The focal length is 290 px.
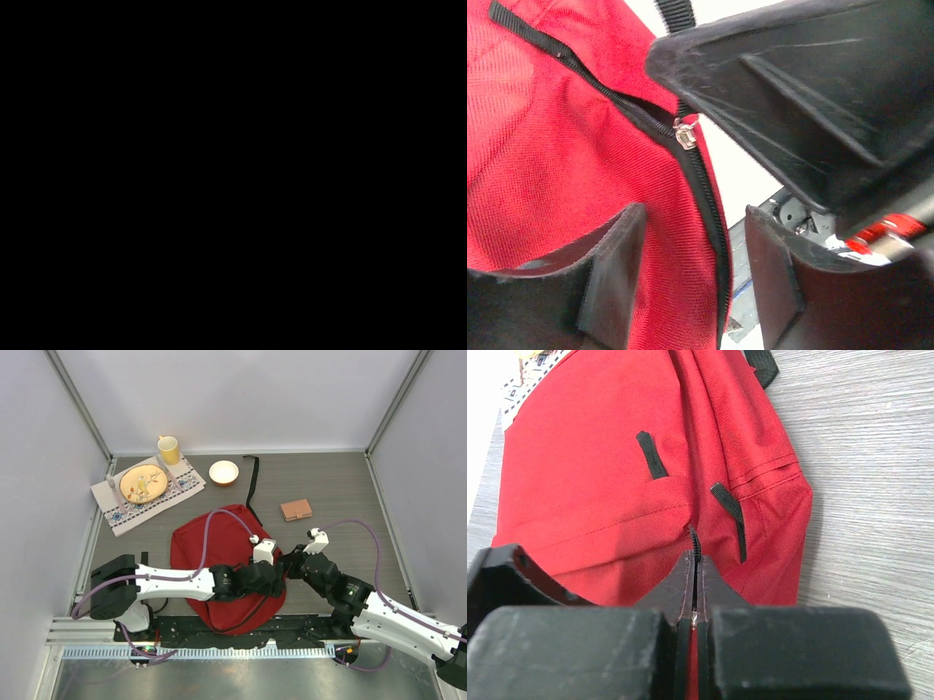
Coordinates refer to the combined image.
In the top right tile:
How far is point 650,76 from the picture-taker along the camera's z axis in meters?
0.103

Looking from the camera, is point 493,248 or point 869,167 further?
point 493,248

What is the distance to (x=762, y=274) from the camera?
0.111 m

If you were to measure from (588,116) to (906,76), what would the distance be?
0.161 metres

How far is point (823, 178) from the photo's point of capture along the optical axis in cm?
9.3

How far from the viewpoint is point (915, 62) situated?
6.9 cm

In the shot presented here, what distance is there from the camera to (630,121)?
0.170 metres

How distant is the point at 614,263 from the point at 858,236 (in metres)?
0.076

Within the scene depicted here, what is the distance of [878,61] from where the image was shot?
0.072m

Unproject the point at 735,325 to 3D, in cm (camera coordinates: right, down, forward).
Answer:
(3.1, 13.3, 25.5)

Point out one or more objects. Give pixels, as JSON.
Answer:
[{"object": "red fabric", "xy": [555, 160]}, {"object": "metal slider", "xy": [686, 135]}]

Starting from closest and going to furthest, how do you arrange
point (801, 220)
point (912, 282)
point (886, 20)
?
1. point (912, 282)
2. point (886, 20)
3. point (801, 220)

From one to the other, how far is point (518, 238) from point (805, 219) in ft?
0.838

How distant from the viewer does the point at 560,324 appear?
0.061 metres

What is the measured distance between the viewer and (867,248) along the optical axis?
8.2 cm

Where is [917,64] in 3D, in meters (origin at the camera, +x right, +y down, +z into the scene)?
(0.052, -0.027, 0.069)

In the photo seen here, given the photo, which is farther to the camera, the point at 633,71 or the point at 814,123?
the point at 633,71

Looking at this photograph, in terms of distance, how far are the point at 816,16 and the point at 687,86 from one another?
44 millimetres
